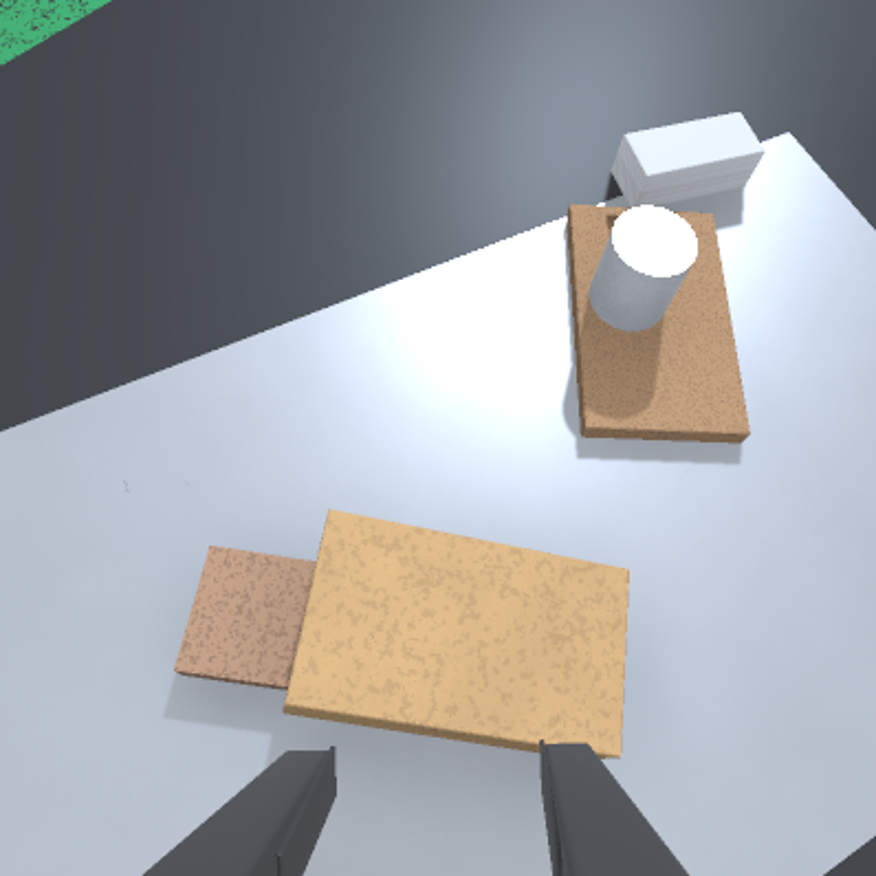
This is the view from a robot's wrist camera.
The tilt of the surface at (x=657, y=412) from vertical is 90°.
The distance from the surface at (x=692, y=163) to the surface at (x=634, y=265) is 9.4 cm.
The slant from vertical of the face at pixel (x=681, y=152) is 90°.
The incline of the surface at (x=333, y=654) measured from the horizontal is 8°.
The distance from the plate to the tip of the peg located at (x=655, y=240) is 4.1 cm.
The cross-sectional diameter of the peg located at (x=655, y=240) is 3.5 cm.
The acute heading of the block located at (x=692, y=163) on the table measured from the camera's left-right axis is 18°.
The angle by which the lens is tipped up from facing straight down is 24°.
